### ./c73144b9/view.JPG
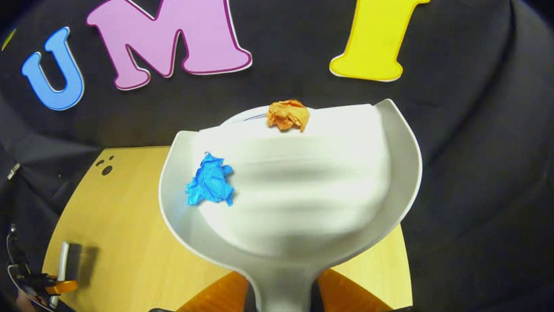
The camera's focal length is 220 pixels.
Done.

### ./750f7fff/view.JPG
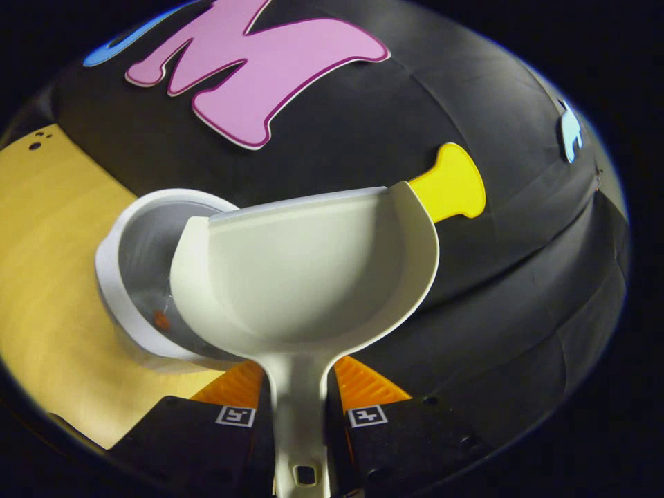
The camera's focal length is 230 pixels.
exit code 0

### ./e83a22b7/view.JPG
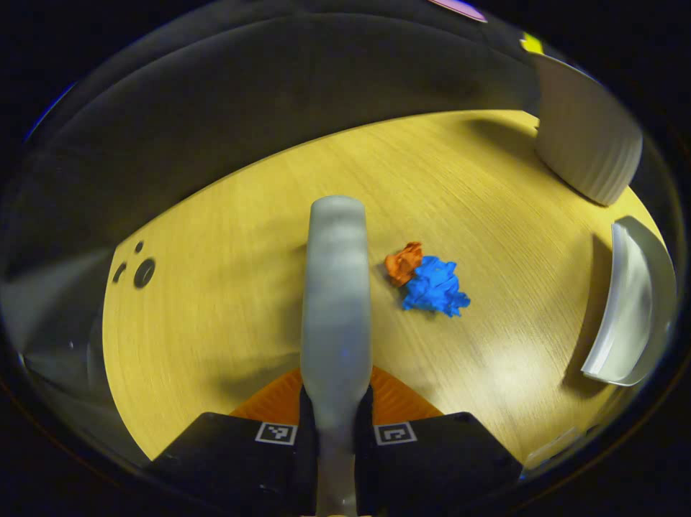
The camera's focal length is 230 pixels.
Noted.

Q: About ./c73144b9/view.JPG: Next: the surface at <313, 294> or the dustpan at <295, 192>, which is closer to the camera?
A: surface at <313, 294>
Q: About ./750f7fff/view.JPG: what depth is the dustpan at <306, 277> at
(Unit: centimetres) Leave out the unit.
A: 17.0
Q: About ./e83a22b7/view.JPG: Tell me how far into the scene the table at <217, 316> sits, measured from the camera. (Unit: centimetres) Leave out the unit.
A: 18.4
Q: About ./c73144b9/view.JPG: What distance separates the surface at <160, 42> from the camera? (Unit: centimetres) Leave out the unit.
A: 29.5
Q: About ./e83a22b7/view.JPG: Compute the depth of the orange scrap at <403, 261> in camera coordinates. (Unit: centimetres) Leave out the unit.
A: 17.4
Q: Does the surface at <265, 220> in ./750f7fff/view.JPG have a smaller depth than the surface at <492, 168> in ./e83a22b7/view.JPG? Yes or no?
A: Yes
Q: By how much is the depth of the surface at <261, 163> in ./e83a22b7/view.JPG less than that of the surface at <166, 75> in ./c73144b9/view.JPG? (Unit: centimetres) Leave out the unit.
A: 5.5
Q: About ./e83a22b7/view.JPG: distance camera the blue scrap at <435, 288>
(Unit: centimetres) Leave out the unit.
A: 15.7
